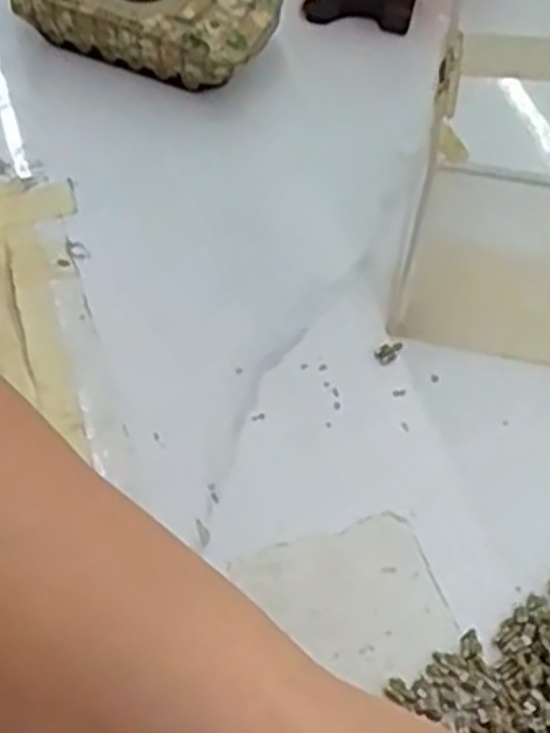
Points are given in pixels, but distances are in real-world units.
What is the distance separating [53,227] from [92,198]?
0.020 meters

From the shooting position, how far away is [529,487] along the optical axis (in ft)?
0.922

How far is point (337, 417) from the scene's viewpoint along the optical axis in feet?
0.962

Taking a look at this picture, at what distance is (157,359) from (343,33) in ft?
0.584

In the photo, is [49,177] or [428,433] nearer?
[428,433]

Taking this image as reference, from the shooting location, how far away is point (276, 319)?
31.3 cm

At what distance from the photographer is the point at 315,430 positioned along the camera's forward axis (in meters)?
0.290

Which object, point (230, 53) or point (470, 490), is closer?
point (470, 490)

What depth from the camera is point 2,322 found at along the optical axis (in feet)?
1.001

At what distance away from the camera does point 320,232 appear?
0.333m

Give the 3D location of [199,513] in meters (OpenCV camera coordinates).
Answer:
(-0.022, 0.043, 0.271)

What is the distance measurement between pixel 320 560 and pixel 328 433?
4.3cm

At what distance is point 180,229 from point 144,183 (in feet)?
0.086

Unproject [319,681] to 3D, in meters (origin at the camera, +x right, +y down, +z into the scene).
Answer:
(0.007, 0.052, 0.152)

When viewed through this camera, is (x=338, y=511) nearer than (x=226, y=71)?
Yes

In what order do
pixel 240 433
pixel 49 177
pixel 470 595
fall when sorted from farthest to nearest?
pixel 49 177, pixel 240 433, pixel 470 595

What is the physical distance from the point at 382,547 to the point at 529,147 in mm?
149

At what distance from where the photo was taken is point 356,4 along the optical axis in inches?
15.54

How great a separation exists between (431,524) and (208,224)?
0.441 feet

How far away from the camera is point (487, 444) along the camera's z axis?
29.0 centimetres

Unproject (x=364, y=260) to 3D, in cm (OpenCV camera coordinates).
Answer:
(3.0, -3.5, 32.8)

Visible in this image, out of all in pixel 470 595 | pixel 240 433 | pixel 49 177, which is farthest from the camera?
pixel 49 177

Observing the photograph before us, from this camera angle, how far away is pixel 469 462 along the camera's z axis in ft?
0.937
